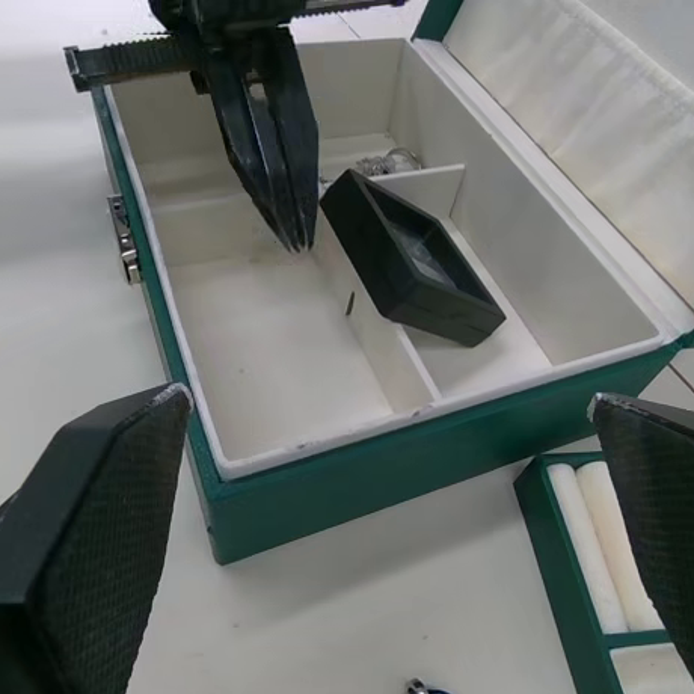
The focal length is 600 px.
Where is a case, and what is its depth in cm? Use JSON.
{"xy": [412, 270], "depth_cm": 21.8}
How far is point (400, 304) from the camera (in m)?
0.222
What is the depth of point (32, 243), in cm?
27.7
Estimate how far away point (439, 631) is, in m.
0.202
